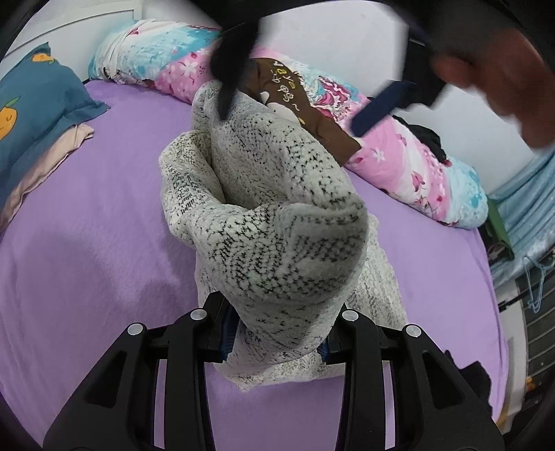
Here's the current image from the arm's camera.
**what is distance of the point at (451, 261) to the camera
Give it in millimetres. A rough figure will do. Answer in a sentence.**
Relative to the camera, the point at (451, 261) sits at a depth of 631 mm.

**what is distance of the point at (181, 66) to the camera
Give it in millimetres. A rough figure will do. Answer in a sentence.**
Relative to the camera, the point at (181, 66) sits at a depth of 477 mm.

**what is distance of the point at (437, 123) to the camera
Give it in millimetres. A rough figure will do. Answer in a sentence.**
Relative to the camera, the point at (437, 123) sits at a depth of 826 mm.

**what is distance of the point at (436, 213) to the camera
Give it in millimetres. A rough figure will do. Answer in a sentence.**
Relative to the camera, the point at (436, 213) sits at a depth of 744 mm.

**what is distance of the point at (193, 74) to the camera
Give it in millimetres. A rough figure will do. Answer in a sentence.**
Relative to the camera, the point at (193, 74) sits at a depth of 493 mm.

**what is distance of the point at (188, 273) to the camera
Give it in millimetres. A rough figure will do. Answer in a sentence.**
Relative to the camera, the point at (188, 273) sits at a depth of 292 mm.

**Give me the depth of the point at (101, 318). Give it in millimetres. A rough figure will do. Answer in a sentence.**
Along the camera's viewing axis, the point at (101, 318) is 202 mm out.

